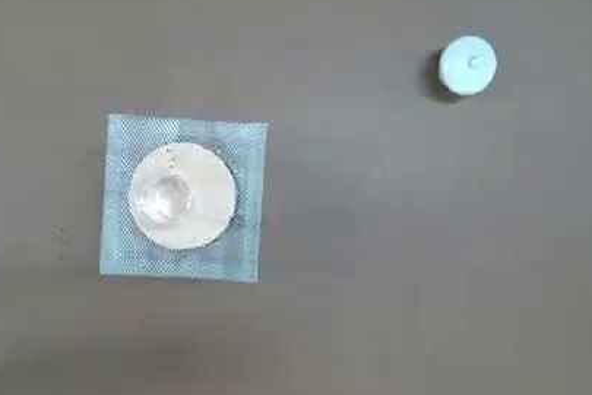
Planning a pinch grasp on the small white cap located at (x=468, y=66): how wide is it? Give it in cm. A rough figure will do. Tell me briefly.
Maybe 5 cm.
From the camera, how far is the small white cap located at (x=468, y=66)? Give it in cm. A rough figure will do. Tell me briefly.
Approximately 52 cm.
